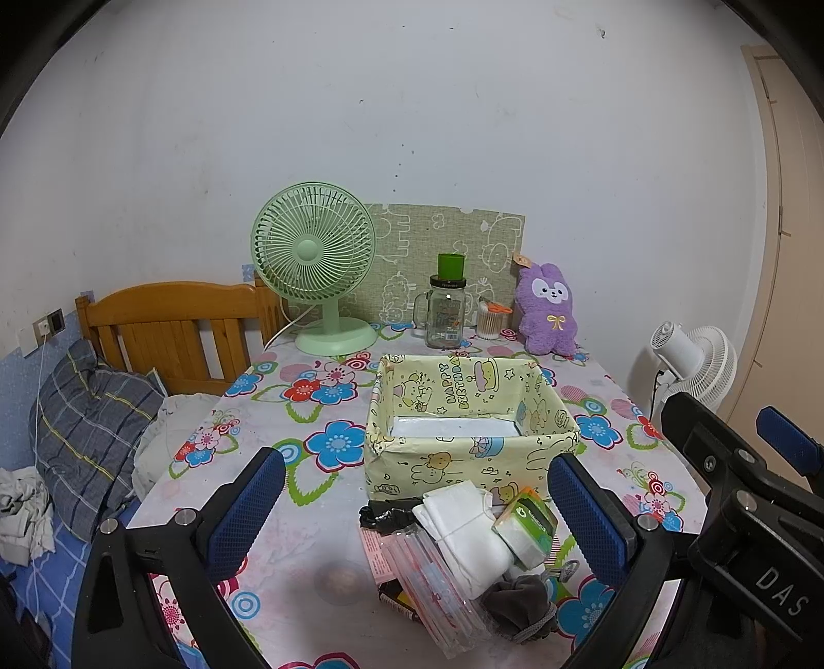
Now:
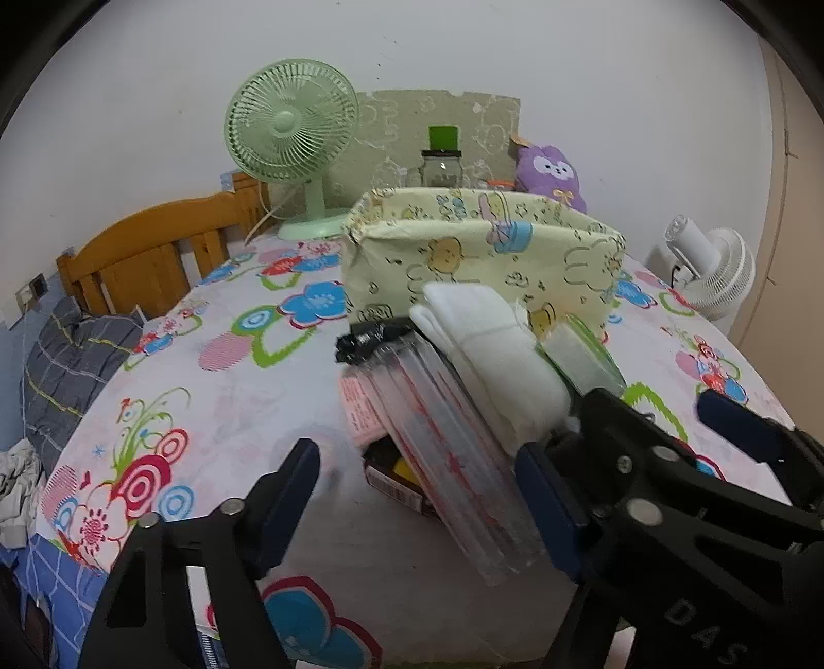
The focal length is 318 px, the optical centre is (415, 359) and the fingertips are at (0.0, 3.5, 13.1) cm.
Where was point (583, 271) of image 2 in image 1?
[541, 462]
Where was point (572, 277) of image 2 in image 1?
[533, 466]
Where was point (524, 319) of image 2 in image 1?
[489, 505]
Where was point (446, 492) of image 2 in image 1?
[429, 612]
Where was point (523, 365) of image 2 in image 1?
[483, 545]
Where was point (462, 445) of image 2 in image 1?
[440, 588]
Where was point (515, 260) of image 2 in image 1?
[489, 460]
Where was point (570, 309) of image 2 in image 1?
[530, 483]
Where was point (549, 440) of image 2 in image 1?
[491, 588]
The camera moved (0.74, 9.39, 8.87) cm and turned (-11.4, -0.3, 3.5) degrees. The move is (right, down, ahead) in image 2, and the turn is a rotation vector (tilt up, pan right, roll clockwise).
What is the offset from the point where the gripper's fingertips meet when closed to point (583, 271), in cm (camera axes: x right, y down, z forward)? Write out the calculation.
Same point in image 1: (541, 462)
Lens distortion: too large to triangulate
Depth ≈ 19.1 cm
Right of the camera ≈ 11.6 cm
Down from the camera ≈ -6.1 cm
Offset = (right, down, depth) − fingertips = (11.6, -6.1, 19.1) − (0.0, 3.5, 13.1) = (11.6, -9.6, 6.0) cm
Between the fingers? no
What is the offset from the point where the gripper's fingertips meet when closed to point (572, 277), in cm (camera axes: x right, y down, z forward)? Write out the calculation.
Same point in image 1: (533, 466)
Lens distortion: too large to triangulate
Depth ≈ 19.4 cm
Right of the camera ≈ 10.9 cm
Down from the camera ≈ -5.7 cm
Offset = (right, down, depth) − fingertips = (10.9, -5.7, 19.4) − (0.0, 3.5, 13.1) = (10.9, -9.2, 6.3) cm
Between the fingers? no
